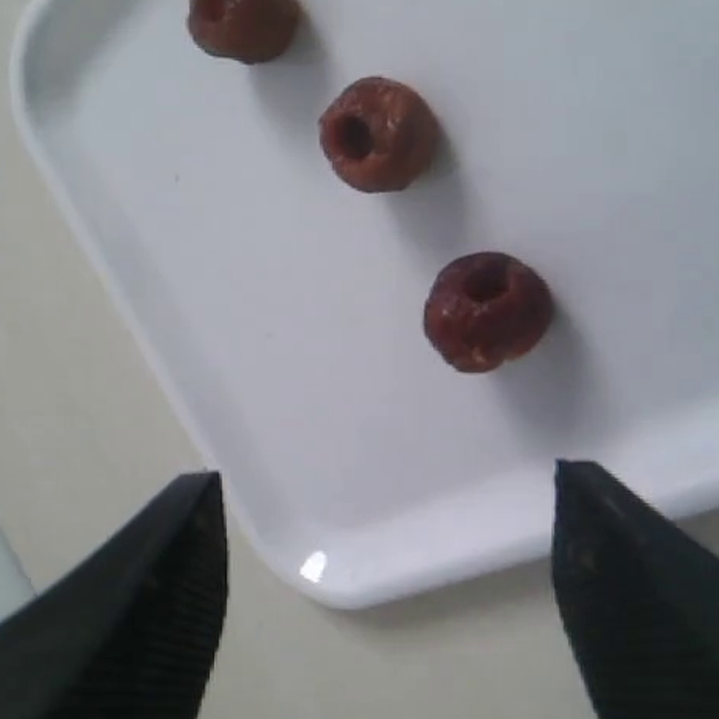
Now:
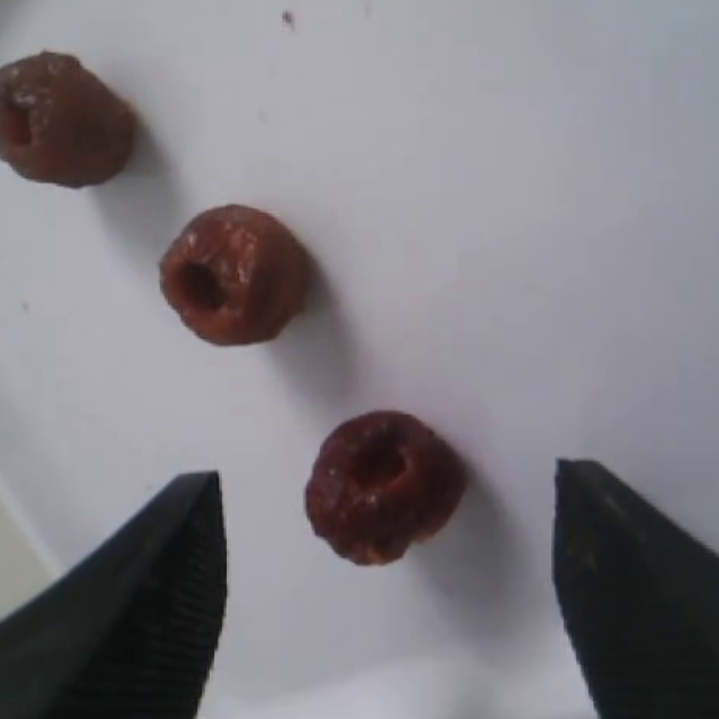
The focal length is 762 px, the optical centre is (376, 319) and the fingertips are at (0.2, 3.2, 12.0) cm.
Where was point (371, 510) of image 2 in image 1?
[480, 315]
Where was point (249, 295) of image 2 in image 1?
[394, 143]
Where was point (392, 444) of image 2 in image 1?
[498, 274]
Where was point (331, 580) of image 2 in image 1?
[428, 390]
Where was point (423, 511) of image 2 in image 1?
[518, 331]
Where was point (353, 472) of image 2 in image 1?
[465, 289]
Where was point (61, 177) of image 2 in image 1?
[237, 53]
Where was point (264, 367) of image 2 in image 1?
[390, 219]
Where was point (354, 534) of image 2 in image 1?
[462, 338]
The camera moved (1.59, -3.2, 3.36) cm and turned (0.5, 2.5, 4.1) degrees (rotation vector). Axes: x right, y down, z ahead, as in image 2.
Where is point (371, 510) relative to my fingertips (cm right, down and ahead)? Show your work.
In image 1: (480, 315)
Lens distortion: small
With the camera's turn undone = (480, 315) rotated by (-0.5, -2.5, -4.1) degrees = (446, 315)
Shift in y = 315 - 510 = -195 px
Pixels from centre = 315 - 319 = -4 px
Depth = (focal length × move down - pixels from centre × move ahead) / shift = (762 × (-3.2) - (-4) × 3.36) / (-195) = (-2438.4 - (-13.44)) / (-195) = -2424.96 / (-195) = 12.4 cm
Right of the camera = (x - centre x) × depth / focal length = (371 - 376) × 12.4 / 762 = -0.1 cm
Down from the camera = (y - centre y) × depth / focal length = (510 - 319) × 12.4 / 762 = 3.1 cm
Offset = (right, down, depth) - fingertips = (-0.1, 3.1, 12.4) - (0.2, 3.2, 12.0) = (-0.3, -0.1, 0.4) cm
Between the fingers? maybe
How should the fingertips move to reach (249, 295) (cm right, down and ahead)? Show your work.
In image 1: (394, 143)
Lens distortion: small
With the camera's turn undone = (394, 143) rotated by (-0.5, -2.5, -4.1) degrees = (348, 150)
Shift in y = 150 - 295 = -145 px
Pixels from centre = 150 - 319 = -169 px
Depth = (focal length × move down - pixels from centre × move ahead) / shift = (762 × (-3.2) - (-169) × 3.36) / (-145) = (-2438.4 - (-567.84)) / (-145) = -1870.56 / (-145) = 12.9 cm
Right of the camera = (x - centre x) × depth / focal length = (249 - 376) × 12.9 / 762 = -2.1 cm
Down from the camera = (y - centre y) × depth / focal length = (295 - 319) × 12.9 / 762 = -0.4 cm
Offset = (right, down, depth) - fingertips = (-2.1, -0.4, 12.9) - (0.2, 3.2, 12.0) = (-2.3, -3.6, 0.9) cm
Between the fingers? no
